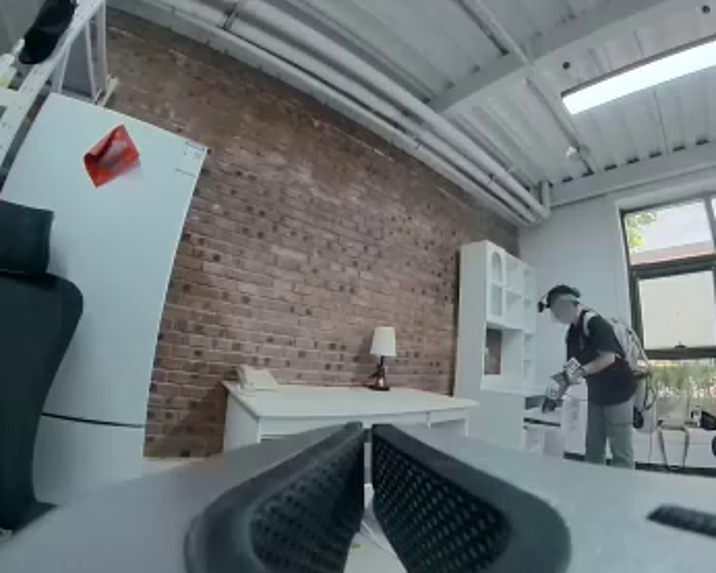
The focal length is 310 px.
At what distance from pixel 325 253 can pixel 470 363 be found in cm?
135.1

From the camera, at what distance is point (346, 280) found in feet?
6.119

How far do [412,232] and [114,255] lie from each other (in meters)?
1.915

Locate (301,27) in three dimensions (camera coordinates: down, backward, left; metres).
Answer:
(-1.325, -1.305, 0.295)

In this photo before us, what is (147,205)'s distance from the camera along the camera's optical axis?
74.3 centimetres

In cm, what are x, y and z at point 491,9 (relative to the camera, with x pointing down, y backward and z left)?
(-159.6, -134.7, -77.1)

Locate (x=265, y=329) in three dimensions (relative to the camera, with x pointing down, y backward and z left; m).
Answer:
(0.221, -1.540, 0.464)

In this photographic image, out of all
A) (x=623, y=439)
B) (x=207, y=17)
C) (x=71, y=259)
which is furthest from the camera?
(x=623, y=439)

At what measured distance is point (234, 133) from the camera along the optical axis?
150.3 centimetres

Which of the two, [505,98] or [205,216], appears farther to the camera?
[505,98]

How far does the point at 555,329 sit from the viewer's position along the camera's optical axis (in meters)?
2.742

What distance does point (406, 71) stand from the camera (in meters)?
1.928

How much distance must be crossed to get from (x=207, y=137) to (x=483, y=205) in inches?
100.27

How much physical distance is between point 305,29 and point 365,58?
66.9 centimetres

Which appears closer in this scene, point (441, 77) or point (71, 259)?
point (71, 259)

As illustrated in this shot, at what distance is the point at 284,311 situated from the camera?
1.611 metres

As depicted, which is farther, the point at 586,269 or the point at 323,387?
the point at 586,269

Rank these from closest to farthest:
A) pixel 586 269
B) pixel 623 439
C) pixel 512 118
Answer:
1. pixel 623 439
2. pixel 512 118
3. pixel 586 269

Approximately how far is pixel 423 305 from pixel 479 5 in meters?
1.898

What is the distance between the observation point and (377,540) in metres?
1.278

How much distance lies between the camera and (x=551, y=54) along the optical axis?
4.506 ft

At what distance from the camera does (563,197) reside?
2944mm

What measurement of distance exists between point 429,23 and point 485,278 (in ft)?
5.890
